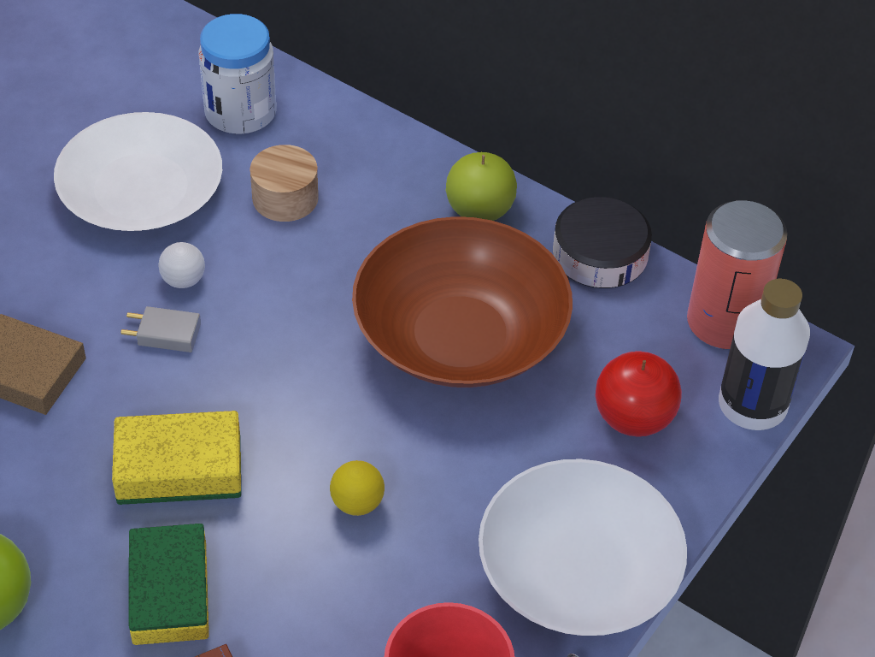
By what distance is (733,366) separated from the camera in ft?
4.621

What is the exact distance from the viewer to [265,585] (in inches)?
52.56

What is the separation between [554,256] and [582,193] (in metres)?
0.316

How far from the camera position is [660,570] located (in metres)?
1.336

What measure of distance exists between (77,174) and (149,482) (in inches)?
14.35

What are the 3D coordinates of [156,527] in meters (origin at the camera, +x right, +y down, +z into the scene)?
(-0.214, 0.151, 1.334)

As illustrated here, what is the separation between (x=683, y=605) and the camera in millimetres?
2242

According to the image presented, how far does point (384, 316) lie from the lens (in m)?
1.489

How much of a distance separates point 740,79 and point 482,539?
542mm

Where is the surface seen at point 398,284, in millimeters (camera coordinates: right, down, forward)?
(-34, -38, 1511)

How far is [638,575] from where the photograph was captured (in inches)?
52.90

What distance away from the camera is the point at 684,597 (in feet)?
7.321

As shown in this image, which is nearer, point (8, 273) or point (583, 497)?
point (583, 497)

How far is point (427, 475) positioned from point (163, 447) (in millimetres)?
210

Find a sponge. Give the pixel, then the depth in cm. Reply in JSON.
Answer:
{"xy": [177, 458], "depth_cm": 136.9}

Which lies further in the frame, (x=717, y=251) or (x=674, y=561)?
(x=717, y=251)

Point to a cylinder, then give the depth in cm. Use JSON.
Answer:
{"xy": [284, 183], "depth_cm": 155.7}

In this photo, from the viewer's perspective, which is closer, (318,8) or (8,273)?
(8,273)

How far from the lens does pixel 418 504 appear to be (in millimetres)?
1387
